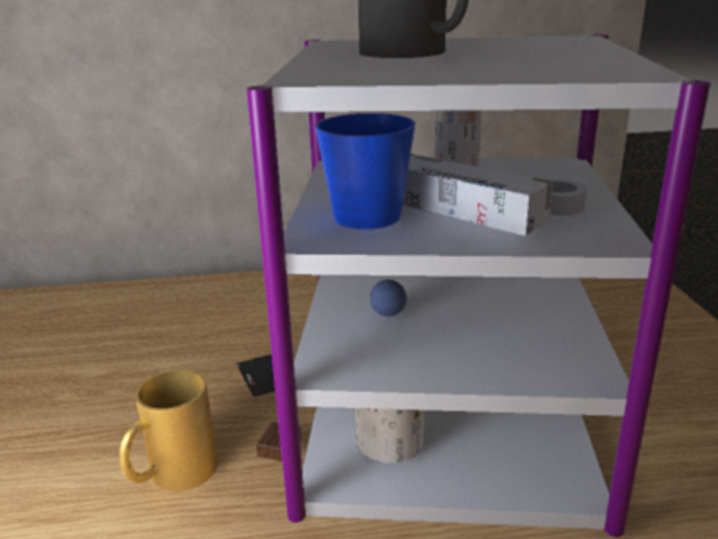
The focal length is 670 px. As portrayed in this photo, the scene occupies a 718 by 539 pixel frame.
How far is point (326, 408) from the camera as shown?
79.6 cm

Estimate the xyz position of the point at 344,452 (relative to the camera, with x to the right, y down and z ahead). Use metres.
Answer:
(-0.016, 0.198, 0.727)

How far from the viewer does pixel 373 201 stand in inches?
22.62

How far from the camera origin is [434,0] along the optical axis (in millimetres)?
587

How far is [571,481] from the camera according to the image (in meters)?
0.680

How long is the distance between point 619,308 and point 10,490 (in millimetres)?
852

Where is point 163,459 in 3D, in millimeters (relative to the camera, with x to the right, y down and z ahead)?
(-200, 195, 688)

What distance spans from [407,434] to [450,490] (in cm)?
6.9

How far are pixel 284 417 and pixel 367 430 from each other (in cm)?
12.2

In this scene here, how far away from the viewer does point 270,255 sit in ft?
1.763

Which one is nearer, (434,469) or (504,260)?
(504,260)

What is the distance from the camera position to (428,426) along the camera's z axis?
0.763 m

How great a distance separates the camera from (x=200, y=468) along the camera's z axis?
70.5 cm

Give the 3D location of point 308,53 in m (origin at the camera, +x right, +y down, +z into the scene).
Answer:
(-0.050, -0.210, 0.646)

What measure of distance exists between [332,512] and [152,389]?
23.0cm

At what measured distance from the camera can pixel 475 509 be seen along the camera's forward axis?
65.0cm

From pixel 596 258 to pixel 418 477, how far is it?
303 millimetres

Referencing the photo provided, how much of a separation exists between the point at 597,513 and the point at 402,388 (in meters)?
0.229

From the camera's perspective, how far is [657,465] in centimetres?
72.2
